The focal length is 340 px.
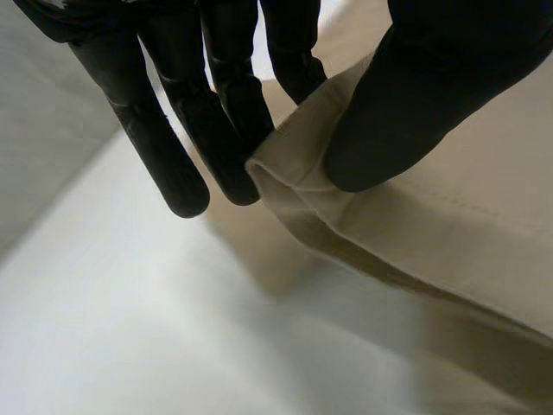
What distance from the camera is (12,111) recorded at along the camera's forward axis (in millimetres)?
528

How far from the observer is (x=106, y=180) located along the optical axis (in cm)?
56.2

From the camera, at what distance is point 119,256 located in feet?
1.448

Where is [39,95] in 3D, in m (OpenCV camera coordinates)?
(-0.389, -0.188, 0.549)

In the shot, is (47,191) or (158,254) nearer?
(158,254)

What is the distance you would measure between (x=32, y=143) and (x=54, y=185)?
76 millimetres

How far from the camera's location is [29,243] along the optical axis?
0.546 meters

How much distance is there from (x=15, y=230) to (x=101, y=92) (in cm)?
27.9

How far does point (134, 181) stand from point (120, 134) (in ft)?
0.553

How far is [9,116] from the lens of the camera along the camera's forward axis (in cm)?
52.7

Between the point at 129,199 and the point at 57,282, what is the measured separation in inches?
5.81

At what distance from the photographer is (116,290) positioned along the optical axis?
1.345 ft

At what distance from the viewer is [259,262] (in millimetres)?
346

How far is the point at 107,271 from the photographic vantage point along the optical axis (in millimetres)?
434

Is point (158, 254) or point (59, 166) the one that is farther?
point (59, 166)

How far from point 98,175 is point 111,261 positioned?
21.1cm

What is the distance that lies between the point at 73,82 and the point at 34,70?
0.179ft

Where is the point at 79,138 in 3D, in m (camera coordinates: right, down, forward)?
(-0.354, -0.128, 0.600)

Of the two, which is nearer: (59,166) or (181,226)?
(181,226)

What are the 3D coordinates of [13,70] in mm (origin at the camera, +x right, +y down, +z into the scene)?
(-409, -217, 521)

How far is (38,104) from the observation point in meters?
0.550
